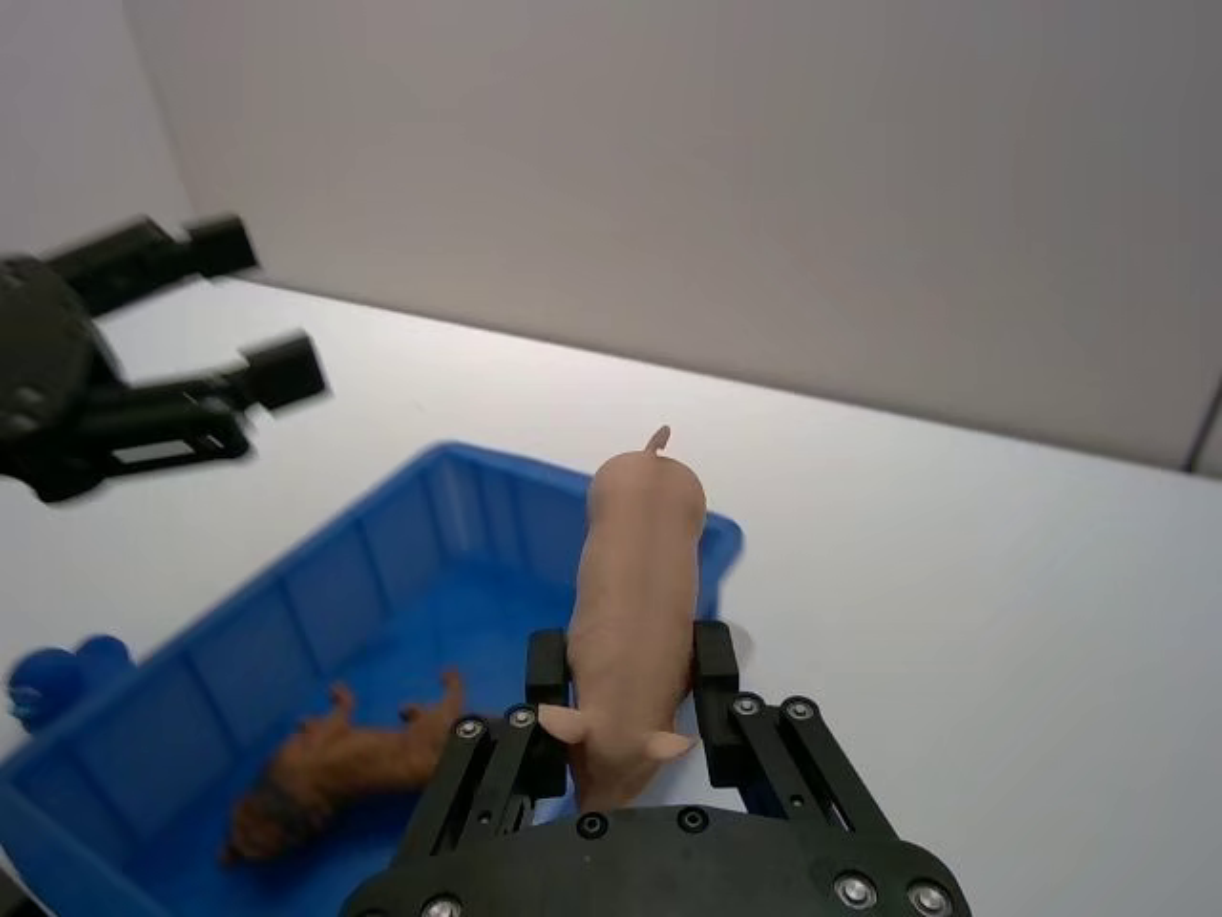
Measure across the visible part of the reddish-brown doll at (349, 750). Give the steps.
Actual size ≈ 9.3 cm
Opposite edges: (241, 800), (463, 698)
Size in the image = √((463 - 241)² + (800 - 698)²) = 244 px
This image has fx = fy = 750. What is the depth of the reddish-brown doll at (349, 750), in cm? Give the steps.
Distance from the camera = focal length × actual size / size in the image = 750 × 9.3 / 244 = 28.6 cm
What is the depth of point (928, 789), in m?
0.30
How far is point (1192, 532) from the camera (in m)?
0.41
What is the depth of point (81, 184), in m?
0.73
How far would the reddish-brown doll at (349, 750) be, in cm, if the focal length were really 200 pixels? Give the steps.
Distance from the camera = focal length × actual size / size in the image = 200 × 9.3 / 244 = 7.6 cm
